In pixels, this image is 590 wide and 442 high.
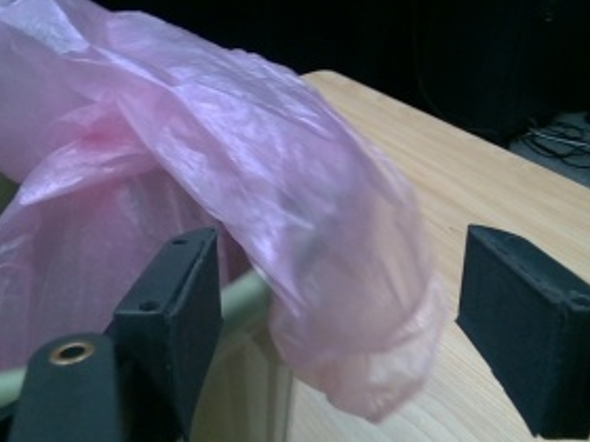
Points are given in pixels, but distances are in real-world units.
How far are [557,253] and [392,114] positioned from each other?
1.040ft

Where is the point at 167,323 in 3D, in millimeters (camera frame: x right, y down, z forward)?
(-19, 15, 68)

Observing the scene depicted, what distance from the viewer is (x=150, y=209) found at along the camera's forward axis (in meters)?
0.173

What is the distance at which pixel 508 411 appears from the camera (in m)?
0.300

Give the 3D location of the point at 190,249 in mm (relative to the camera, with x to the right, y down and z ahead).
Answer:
(-20, 6, 90)

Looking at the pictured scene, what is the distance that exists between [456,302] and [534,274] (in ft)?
1.047

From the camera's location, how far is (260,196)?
0.135m

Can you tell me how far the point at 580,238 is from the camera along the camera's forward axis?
441 mm

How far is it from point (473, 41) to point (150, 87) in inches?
65.34

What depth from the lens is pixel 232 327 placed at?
117 millimetres

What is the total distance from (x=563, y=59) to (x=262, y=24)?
3.914 feet

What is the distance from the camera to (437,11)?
1.560 meters

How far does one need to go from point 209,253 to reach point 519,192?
492 millimetres

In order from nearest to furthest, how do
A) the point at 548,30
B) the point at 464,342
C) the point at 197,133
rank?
the point at 197,133 → the point at 464,342 → the point at 548,30

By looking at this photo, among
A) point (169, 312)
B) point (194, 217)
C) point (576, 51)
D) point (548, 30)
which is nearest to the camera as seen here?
point (169, 312)

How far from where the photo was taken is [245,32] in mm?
1459

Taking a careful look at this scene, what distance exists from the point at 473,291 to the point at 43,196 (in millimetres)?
143

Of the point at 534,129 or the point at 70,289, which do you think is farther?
the point at 534,129

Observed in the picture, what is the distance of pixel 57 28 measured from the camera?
0.174 m

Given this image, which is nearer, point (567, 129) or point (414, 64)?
point (414, 64)

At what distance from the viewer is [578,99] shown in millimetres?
2063

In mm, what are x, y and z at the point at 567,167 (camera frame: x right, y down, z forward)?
(1058, -208, 1750)
